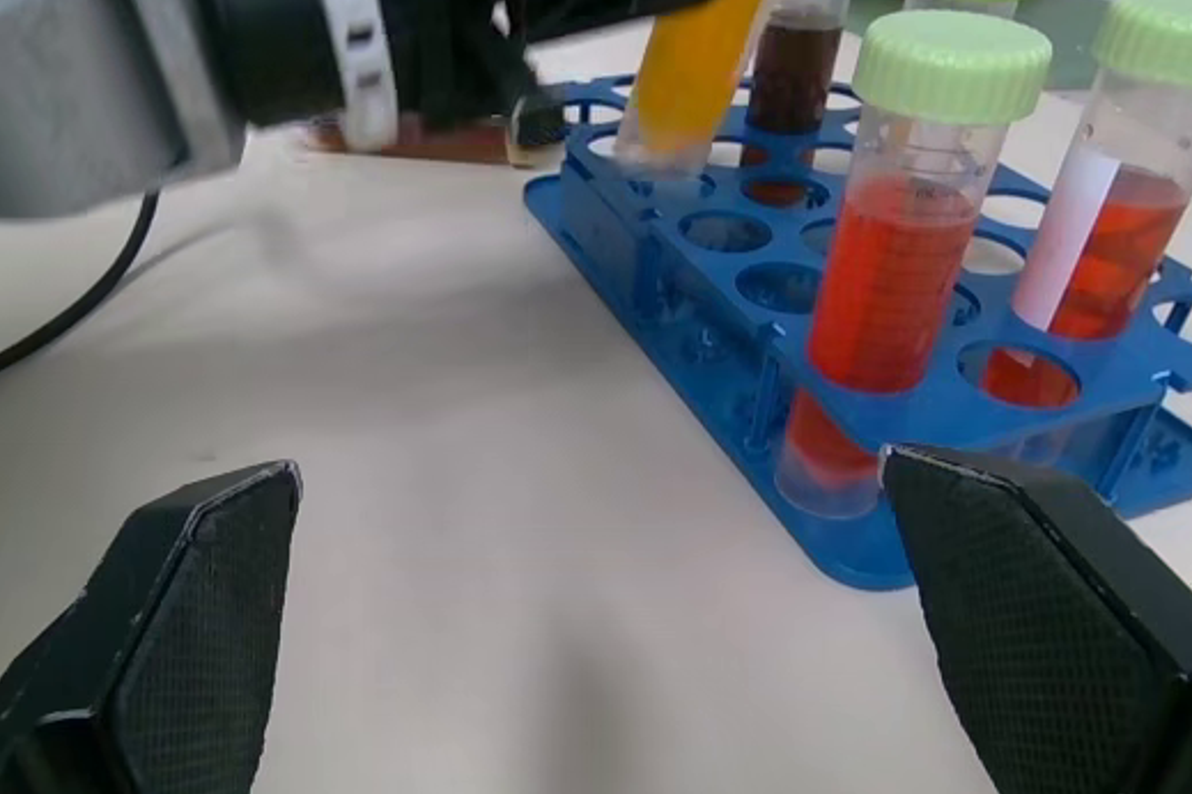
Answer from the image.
### From this photo, how wide is the green cap near [945, 67]?
(A) 100 mm
(B) 32 mm
(C) 57 mm
B

### Find the distance between the green cap near [945, 67] and the camera.
(A) 159 mm
(B) 38 mm
(C) 78 mm
A

